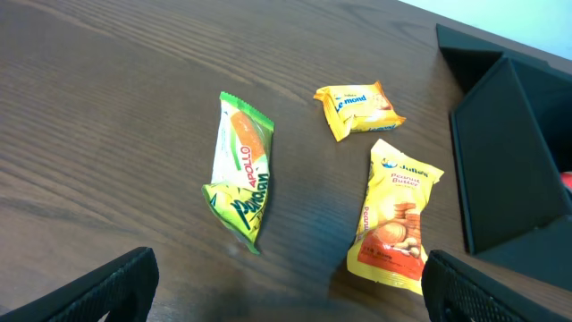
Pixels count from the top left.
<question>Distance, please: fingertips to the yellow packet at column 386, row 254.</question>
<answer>About 12.7 centimeters from the yellow packet at column 386, row 254.</answer>
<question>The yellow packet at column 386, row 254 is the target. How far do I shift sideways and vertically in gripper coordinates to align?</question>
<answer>Go 6.8 centimeters to the right and 7.2 centimeters down.</answer>
